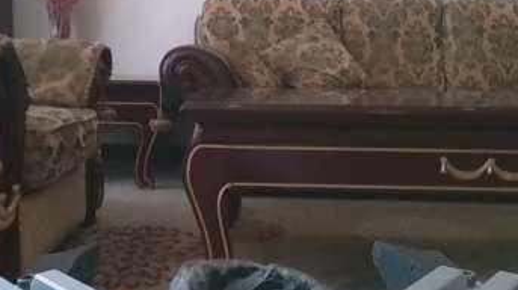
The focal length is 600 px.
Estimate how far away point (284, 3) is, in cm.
311.5
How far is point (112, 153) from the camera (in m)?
3.491
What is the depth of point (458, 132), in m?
1.377
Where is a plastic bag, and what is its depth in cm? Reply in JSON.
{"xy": [227, 283], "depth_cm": 100.4}
